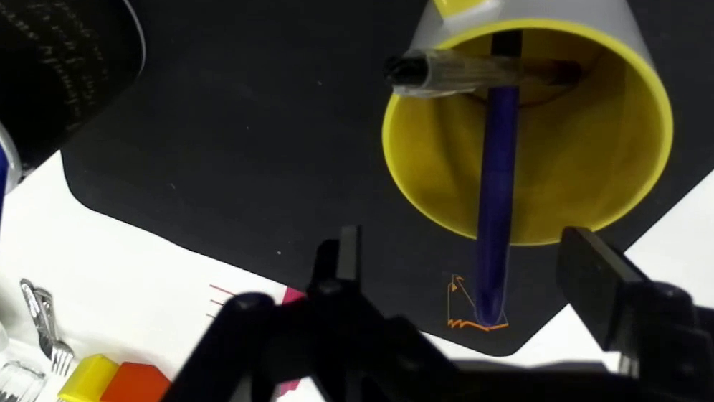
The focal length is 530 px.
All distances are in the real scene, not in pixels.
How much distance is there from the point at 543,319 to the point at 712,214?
0.438ft

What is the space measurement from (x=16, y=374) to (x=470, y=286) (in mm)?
669

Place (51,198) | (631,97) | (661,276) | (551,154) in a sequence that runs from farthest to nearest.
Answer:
(51,198)
(661,276)
(551,154)
(631,97)

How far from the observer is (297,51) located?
0.268 metres

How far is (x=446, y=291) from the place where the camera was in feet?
1.213

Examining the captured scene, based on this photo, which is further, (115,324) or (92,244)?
(115,324)

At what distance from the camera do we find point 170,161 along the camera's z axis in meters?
0.351

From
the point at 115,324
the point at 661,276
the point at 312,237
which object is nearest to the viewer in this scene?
the point at 661,276

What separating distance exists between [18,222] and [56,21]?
0.287 m

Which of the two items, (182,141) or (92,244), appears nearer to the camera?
(182,141)

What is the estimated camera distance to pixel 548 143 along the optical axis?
20.2cm

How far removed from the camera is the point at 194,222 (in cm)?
38.8

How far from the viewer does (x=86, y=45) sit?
24.6 centimetres

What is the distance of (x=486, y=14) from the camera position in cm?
13.5

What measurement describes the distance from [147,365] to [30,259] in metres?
0.191

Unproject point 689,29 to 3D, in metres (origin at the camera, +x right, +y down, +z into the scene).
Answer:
(0.140, -0.072, 0.213)

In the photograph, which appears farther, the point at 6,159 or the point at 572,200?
the point at 6,159

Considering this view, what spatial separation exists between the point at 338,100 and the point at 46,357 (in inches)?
23.13

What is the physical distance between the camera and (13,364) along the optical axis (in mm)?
708

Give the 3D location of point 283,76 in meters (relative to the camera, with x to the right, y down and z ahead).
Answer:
(-0.040, -0.067, 0.281)

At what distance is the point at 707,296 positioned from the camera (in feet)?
1.028

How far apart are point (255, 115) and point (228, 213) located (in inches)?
3.77

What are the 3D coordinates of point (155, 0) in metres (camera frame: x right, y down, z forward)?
(-0.104, -0.104, 0.270)
